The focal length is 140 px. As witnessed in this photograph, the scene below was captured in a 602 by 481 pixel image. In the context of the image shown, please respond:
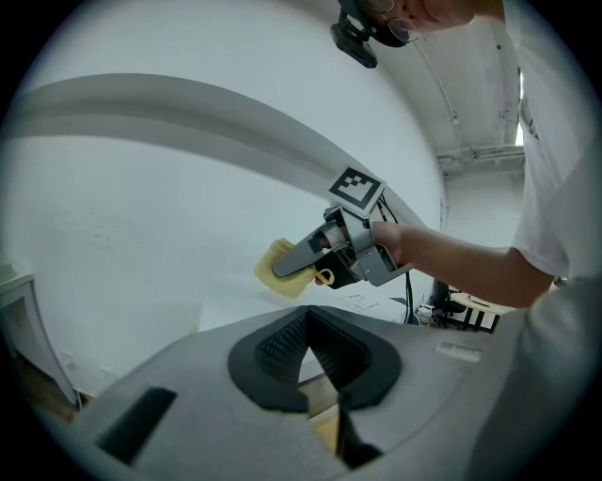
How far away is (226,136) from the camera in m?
0.42

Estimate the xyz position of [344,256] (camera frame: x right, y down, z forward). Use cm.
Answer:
(5.7, 2.4, 18.5)

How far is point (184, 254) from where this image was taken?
0.38 m

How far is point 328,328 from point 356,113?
901mm

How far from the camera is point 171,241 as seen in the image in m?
0.36

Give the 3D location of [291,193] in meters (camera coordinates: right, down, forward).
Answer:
(-0.046, -0.185, 0.563)

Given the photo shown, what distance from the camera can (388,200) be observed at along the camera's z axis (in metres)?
0.84

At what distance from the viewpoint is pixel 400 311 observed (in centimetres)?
28.8

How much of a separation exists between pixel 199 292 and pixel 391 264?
0.54m

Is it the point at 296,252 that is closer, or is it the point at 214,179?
the point at 296,252

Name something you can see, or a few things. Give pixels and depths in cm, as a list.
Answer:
- cloth [293,287]: 19.6 cm

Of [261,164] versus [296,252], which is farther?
[261,164]

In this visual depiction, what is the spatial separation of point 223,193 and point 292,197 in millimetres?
262

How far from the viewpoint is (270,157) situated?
508 mm

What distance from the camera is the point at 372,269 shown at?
0.16 metres

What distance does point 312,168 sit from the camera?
2.001 ft

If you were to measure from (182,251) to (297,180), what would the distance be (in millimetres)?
504

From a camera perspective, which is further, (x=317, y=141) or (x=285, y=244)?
(x=317, y=141)
